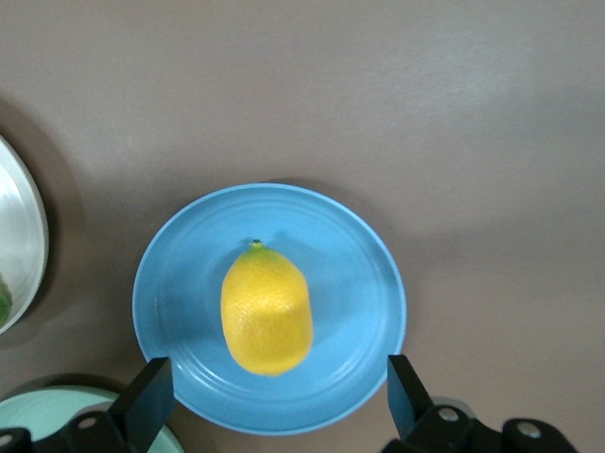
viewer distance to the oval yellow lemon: 22.1 centimetres
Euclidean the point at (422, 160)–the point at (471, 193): 4.4 centimetres
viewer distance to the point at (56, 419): 30.3 centimetres
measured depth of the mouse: can't see any mouse
